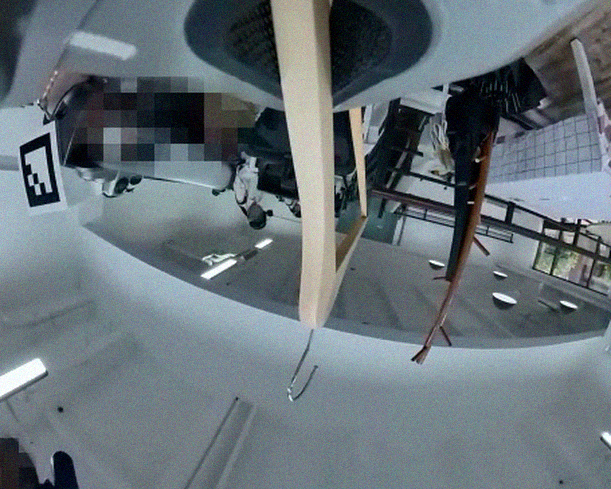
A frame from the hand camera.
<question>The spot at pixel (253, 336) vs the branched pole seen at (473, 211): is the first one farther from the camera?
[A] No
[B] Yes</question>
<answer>[B]</answer>
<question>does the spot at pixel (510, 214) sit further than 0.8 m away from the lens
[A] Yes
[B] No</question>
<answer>[A]</answer>
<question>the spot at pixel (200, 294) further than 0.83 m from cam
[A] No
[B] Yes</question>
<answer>[B]</answer>
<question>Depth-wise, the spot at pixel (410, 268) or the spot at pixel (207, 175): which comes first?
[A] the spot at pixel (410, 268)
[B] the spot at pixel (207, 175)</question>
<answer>[B]</answer>
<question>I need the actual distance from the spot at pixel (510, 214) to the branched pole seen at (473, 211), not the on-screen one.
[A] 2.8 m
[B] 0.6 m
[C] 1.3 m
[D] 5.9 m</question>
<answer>[C]</answer>
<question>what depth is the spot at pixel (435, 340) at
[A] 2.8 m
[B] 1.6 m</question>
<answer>[B]</answer>
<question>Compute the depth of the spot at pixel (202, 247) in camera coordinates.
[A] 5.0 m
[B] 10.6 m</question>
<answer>[A]</answer>
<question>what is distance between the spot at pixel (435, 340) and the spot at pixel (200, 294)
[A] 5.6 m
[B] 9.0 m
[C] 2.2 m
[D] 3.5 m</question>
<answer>[C]</answer>
